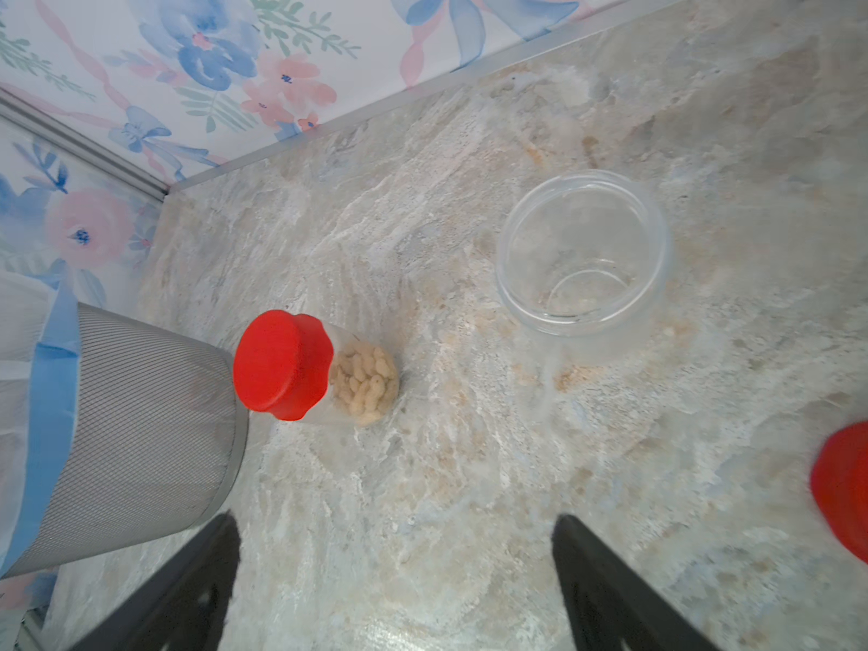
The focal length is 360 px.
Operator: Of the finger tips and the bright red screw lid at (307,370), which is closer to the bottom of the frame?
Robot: the finger tips
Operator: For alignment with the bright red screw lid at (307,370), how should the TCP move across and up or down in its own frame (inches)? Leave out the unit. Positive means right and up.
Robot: (-2.4, -1.6)
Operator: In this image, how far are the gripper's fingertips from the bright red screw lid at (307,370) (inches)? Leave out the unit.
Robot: 6.0
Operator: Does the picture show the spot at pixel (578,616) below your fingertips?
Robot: yes
